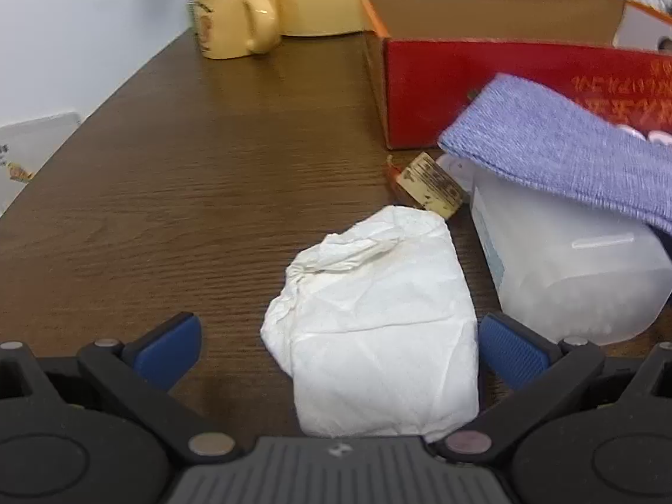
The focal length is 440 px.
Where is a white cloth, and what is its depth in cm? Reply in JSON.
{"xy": [368, 325], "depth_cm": 15.2}
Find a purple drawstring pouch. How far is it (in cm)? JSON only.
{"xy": [522, 132], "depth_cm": 18.9}
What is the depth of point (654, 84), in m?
0.236
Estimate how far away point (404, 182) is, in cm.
21.1
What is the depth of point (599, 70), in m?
0.231
